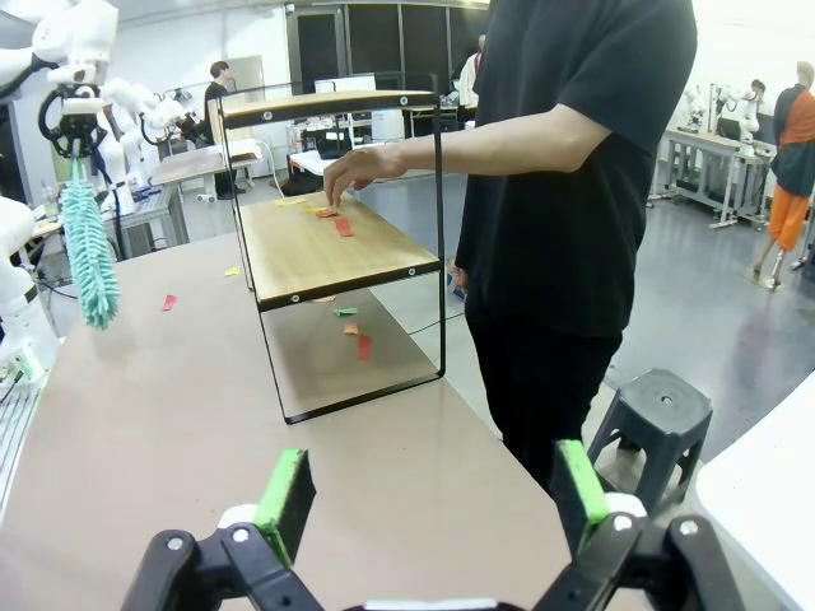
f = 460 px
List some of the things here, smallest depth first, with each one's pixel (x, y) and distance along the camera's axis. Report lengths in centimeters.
- red paper scrap: [364, 345]; 65.7 cm
- gray plastic stool: [657, 411]; 105.9 cm
- metal workbench: [159, 206]; 205.0 cm
- metal workbench: [701, 162]; 409.8 cm

